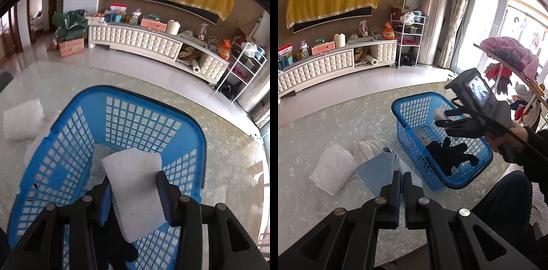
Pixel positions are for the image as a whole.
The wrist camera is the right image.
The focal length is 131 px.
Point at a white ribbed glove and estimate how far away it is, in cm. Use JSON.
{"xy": [368, 149], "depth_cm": 35.8}
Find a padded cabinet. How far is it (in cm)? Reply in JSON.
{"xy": [325, 65], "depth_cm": 111.6}
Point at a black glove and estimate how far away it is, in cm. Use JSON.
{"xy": [453, 155], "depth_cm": 31.5}
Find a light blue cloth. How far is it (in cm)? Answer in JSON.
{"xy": [376, 170], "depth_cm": 12.6}
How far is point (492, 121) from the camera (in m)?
0.165
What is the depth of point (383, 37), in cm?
123.3
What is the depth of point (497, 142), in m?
0.173
